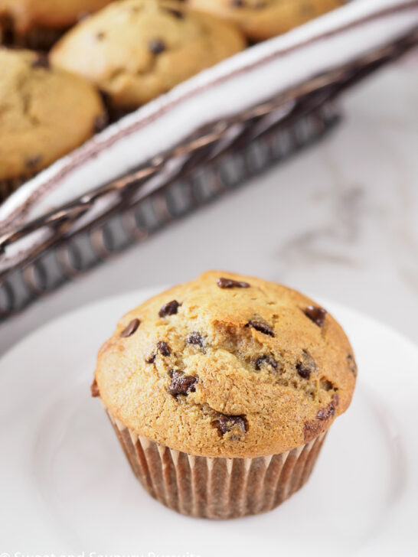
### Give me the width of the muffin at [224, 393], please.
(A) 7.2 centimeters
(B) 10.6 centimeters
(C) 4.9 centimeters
A

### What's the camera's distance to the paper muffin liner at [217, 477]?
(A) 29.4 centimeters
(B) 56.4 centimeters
A

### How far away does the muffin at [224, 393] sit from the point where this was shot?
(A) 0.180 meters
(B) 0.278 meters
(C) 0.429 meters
B

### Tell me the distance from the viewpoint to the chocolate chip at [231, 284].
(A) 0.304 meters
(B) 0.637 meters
A

